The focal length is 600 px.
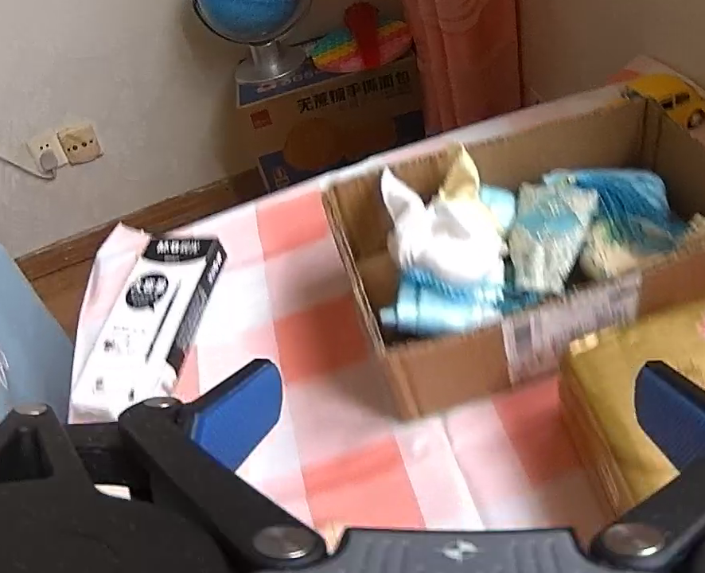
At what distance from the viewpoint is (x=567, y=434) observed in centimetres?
28.9

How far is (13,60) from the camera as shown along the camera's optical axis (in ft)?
3.456

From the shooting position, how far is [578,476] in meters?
0.272

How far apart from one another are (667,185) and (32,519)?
0.404 metres

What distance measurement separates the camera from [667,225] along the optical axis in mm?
316

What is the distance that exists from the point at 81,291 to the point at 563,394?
52.87 inches

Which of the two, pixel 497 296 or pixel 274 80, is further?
pixel 274 80

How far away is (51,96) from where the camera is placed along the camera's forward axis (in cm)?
113.5

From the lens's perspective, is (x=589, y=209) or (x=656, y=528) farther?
(x=589, y=209)

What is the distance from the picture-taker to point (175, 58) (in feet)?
3.764

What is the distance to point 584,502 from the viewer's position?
26.2 centimetres

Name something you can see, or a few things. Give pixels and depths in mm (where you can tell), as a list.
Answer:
- cardboard box (450, 369): 283 mm
- gold tissue pack (681, 353)
- yellow toy car (673, 99)
- black-and-white carton (164, 313): 399 mm

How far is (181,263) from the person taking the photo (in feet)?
1.407

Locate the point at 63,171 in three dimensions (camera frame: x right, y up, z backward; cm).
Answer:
(-69.2, 24.8, -126.2)

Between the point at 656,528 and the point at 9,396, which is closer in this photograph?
the point at 656,528

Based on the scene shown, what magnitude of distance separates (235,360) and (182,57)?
0.968 metres

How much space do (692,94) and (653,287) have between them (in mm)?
243

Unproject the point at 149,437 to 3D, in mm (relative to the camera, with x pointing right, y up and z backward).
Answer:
(-33, -24, -90)
